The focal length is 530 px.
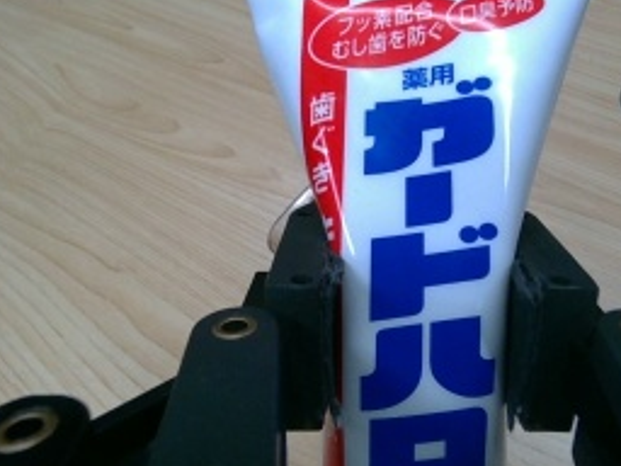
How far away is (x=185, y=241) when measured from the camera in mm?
300

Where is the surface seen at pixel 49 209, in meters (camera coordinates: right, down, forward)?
(-0.157, -0.014, 0.336)

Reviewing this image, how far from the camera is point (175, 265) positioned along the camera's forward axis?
292 millimetres

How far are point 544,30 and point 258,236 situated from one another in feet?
0.752

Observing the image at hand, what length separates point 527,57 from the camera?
72 mm

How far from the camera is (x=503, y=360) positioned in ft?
0.272

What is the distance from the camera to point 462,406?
0.083 m

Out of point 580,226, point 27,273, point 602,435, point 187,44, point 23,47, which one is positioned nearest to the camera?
point 602,435

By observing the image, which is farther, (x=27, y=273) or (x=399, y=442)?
(x=27, y=273)

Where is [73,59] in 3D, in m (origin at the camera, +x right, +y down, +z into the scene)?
(-0.177, -0.132, 0.416)

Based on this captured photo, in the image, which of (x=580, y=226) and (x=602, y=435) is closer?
(x=602, y=435)

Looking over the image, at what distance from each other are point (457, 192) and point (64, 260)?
0.933 feet

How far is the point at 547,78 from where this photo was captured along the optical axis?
0.073 meters

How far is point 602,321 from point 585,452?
0.019 metres

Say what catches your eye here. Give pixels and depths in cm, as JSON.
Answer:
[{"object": "tube", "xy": [423, 236], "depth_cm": 8.0}]

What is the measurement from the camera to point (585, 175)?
0.866ft

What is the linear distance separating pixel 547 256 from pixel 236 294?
21.1 centimetres

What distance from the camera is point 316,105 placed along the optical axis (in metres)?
0.078
